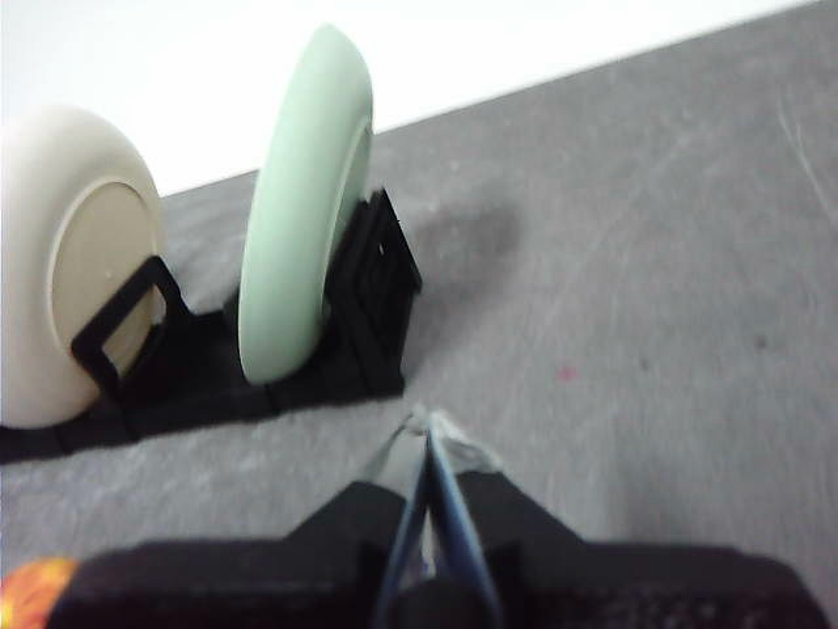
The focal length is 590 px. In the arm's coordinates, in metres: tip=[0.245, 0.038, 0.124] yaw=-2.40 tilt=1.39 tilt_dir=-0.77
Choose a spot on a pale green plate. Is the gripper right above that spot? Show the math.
Pale green plate: pixel (309, 184)
Spot straight below the gripper: below the picture
Gap right in the picture ≈ -0.048 m
Gap up in the picture ≈ 0.142 m
Picture right, in the arm's axes = (cos(yaw), sin(yaw)) = (cos(-2.40), sin(-2.40)) = (-0.737, -0.675)
Picture up, in the arm's axes = (-sin(yaw), cos(yaw)) = (0.675, -0.737)
Move = gap right × picture right + gap up × picture up = -0.048 × (-0.737, -0.675) + 0.142 × (0.675, -0.737) = (0.131, -0.072) m
Goal = tip + move = (0.245, 0.038) + (0.131, -0.072) = (0.376, -0.034) m
Length of the move = √(0.131² + (-0.072)²) = 0.149 m
Lined up (within 0.02 m)? 0.149 ≥ 0.02, so no
